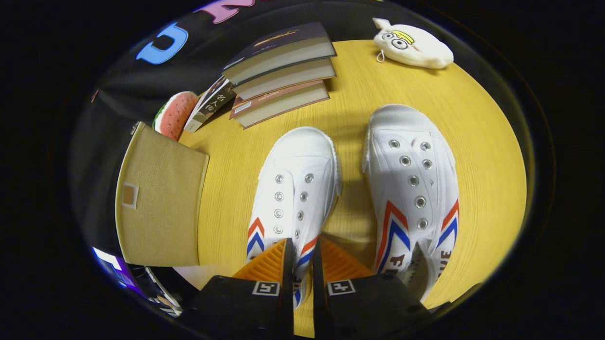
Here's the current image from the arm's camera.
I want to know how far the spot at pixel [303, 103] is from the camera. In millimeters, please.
240 mm

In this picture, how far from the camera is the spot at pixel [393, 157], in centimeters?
11.6 cm

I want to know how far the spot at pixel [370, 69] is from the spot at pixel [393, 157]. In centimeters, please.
24.4 cm

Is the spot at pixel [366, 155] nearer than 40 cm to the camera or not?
yes

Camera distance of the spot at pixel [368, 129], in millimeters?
142 mm

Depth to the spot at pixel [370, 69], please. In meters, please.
0.225 m

